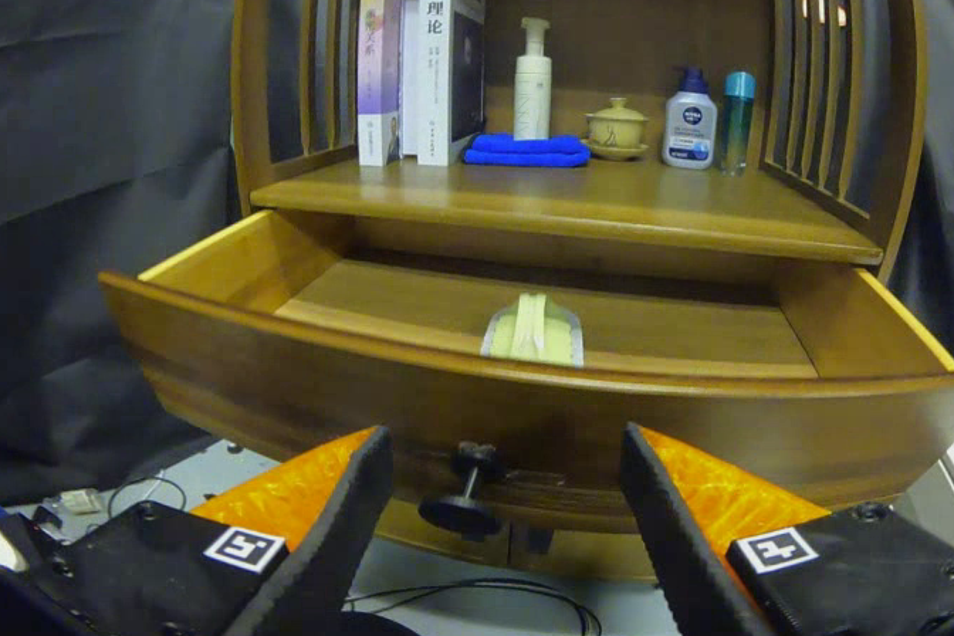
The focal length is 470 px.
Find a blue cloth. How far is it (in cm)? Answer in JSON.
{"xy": [497, 151], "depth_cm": 48.3}
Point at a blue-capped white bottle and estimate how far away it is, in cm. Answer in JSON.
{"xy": [686, 151], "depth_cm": 51.4}
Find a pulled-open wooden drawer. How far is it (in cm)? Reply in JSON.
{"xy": [320, 342], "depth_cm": 15.6}
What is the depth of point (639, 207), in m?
0.34
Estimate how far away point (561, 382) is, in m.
0.14
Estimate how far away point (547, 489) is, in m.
0.17
